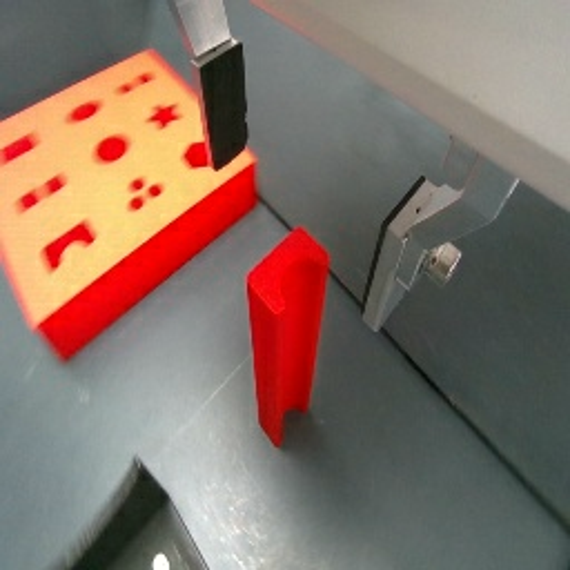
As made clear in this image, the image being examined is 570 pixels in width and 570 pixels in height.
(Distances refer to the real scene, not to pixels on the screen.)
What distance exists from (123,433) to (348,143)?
0.282 metres

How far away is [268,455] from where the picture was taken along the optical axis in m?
0.279

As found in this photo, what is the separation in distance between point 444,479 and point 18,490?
0.330 metres

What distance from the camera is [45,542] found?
0.250 metres

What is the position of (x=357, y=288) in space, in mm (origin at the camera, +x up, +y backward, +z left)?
(-2, -336, -76)

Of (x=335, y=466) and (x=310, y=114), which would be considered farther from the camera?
(x=310, y=114)

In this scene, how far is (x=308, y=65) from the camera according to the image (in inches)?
14.24

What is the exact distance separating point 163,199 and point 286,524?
240 millimetres

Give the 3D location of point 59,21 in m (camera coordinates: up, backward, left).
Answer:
(0.247, -0.429, 0.273)

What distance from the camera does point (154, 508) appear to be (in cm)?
24.5

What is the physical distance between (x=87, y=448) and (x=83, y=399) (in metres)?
0.034

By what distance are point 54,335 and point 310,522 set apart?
0.780 feet

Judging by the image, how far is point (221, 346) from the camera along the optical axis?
1.057 ft

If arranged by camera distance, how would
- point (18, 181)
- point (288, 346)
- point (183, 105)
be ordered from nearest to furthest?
point (288, 346) → point (18, 181) → point (183, 105)

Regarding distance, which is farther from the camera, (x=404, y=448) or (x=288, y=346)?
(x=404, y=448)

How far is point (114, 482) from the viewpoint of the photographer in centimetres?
26.8

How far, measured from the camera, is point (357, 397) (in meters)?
0.301

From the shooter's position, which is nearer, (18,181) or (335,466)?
(335,466)

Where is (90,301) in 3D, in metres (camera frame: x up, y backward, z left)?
(-0.011, -0.300, 0.164)

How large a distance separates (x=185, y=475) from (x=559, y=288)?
299mm

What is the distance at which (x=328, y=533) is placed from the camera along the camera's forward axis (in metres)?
0.254

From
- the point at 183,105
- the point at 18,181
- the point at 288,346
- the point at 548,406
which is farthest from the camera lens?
the point at 183,105

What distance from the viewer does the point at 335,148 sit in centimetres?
34.6
